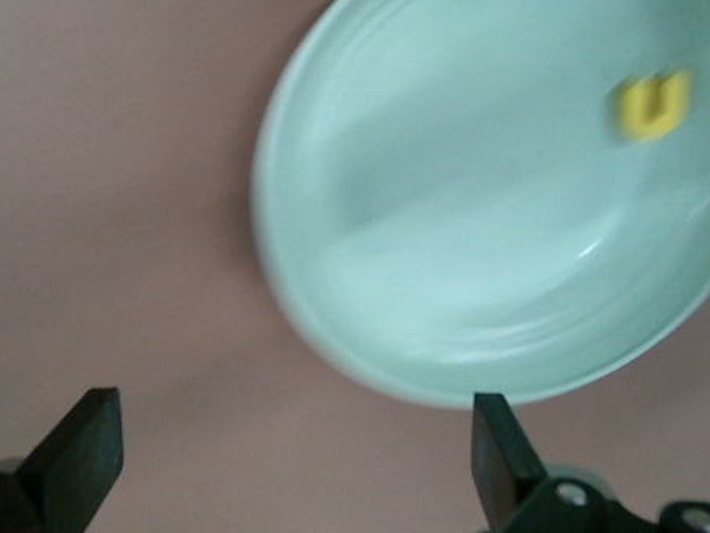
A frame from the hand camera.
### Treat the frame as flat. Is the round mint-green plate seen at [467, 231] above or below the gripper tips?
above

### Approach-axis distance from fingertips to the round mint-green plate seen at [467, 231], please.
3.6 inches

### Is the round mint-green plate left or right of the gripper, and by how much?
right: 2.5 inches

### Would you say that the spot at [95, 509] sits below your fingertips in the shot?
yes

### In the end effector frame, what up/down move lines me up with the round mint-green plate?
up: 1.2 inches

